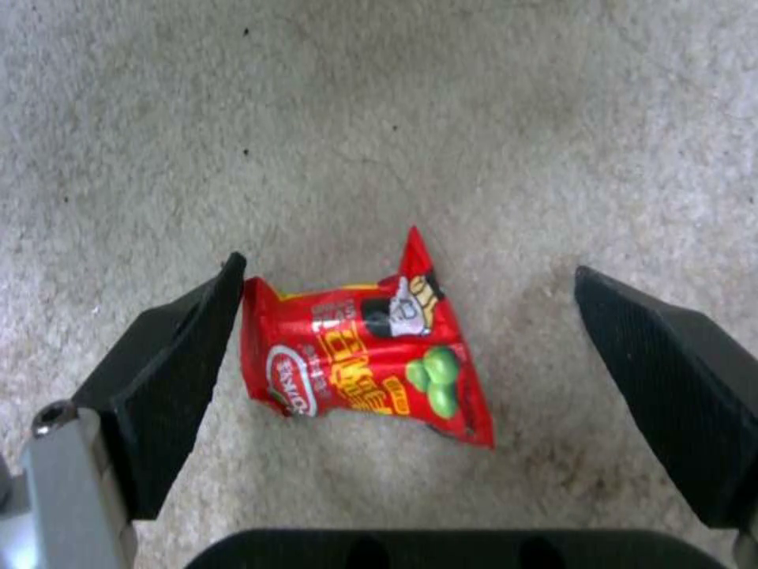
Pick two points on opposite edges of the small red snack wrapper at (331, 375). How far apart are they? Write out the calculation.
True size ≈ 7.3 cm
Edges: (256, 399), (462, 334)
Size in the image = sqrt((462 - 256)^2 + (399 - 334)^2) = 216 px
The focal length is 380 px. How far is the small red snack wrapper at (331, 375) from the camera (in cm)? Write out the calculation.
Depth = focal length * true size / size in the image = 380 * 7.3 / 216 = 12.8 cm
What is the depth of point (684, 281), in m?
0.13
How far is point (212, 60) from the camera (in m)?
0.16
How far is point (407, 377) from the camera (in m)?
0.12
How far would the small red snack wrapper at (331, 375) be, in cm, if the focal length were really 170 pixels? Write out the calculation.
Depth = focal length * true size / size in the image = 170 * 7.3 / 216 = 5.7 cm
